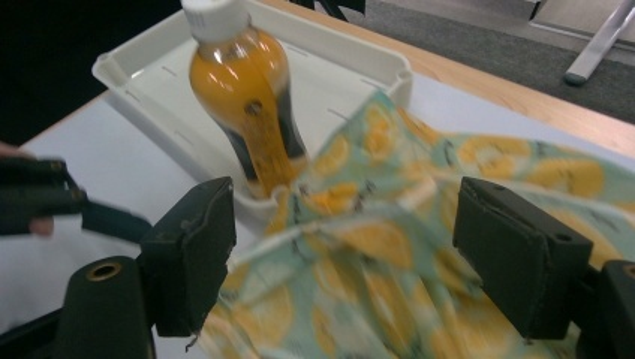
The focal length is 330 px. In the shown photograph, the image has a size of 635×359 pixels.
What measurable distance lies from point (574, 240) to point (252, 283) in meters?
0.186

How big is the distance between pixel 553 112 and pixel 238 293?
0.339 meters

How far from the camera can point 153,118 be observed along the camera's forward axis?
1.141 ft

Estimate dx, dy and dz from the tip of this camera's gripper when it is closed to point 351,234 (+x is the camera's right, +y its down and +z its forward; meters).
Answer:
(0.011, 0.025, 0.074)

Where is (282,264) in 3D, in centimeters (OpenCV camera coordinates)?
(-2.2, 5.5, 20.9)

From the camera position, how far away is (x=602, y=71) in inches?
46.08

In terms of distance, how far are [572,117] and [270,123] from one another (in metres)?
0.301

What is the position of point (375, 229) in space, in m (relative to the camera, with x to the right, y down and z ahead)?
(0.033, 0.028, 0.182)

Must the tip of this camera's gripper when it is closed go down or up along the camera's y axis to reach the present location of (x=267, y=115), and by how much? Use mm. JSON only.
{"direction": "up", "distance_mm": 46}

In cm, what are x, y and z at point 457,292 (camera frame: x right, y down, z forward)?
(7.8, 6.3, 17.9)

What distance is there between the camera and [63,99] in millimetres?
1026

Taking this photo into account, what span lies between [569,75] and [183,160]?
4.455 feet

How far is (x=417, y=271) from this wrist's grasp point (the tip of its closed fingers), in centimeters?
9.8

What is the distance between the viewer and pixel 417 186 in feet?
0.583

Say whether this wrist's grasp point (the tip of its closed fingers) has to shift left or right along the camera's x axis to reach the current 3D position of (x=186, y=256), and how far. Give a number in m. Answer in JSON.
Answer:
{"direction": "left", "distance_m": 0.036}

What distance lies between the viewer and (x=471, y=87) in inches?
14.03

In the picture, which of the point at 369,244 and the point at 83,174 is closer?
the point at 369,244

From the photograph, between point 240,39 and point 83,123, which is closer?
point 240,39

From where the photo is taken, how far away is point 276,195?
0.807 ft

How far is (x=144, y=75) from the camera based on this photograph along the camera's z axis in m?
0.415

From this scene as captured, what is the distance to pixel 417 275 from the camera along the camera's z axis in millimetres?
183

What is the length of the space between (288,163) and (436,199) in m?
0.115

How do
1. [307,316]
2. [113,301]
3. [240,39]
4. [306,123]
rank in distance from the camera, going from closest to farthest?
[113,301] → [240,39] → [307,316] → [306,123]

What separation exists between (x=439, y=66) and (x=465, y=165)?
22.4cm

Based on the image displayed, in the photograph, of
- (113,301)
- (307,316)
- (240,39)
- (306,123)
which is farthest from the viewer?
(306,123)

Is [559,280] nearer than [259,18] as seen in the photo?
Yes

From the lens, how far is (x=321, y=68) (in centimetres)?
37.8
